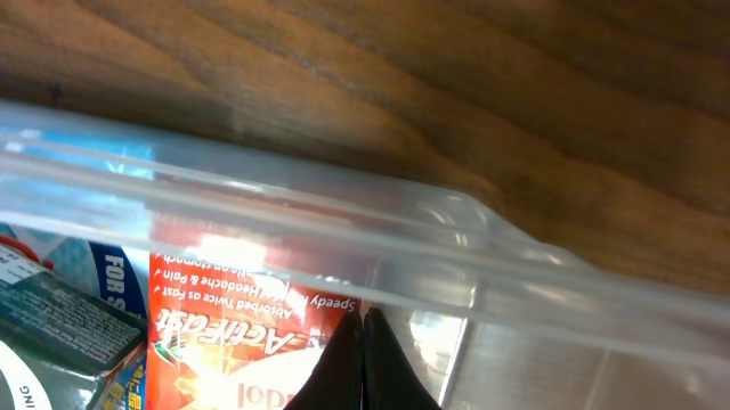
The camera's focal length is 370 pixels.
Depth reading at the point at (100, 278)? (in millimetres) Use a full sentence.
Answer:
Judging by eye, the point at (100, 278) is 111 millimeters from the camera.
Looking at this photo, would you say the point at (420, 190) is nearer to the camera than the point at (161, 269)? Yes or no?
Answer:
No.
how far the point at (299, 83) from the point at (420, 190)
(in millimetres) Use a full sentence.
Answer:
Measured in 3D, the distance from the point at (299, 83) to the point at (420, 190) is 57 millimeters.
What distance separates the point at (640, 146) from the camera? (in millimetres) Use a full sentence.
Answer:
Looking through the camera, the point at (640, 146) is about 126 millimeters away.
